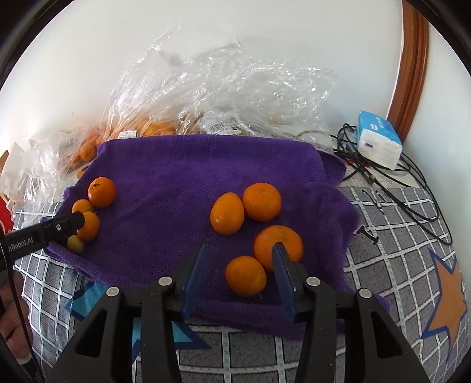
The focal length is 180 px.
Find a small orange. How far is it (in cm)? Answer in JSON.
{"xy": [246, 275], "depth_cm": 12.5}
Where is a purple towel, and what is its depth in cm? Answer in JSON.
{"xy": [206, 165], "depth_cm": 24.2}
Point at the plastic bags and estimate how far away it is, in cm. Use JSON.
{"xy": [206, 88], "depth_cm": 27.4}
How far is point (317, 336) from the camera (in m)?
0.04
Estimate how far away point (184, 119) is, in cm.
28.2
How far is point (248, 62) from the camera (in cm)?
24.7
